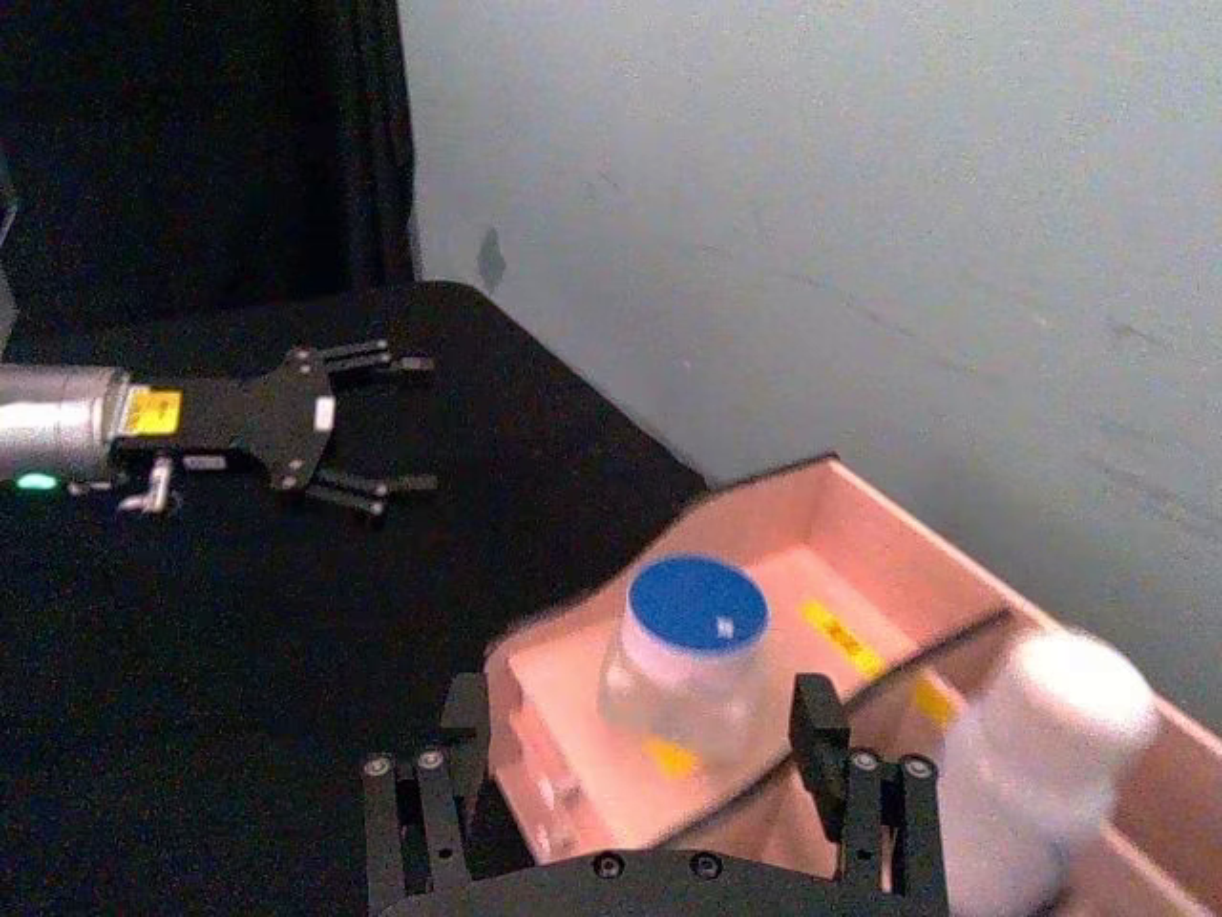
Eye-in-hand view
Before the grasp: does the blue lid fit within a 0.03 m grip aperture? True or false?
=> False
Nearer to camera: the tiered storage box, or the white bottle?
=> The white bottle
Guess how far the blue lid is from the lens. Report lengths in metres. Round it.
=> 0.25 m
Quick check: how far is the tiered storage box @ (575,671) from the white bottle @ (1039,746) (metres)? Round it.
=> 0.18 m
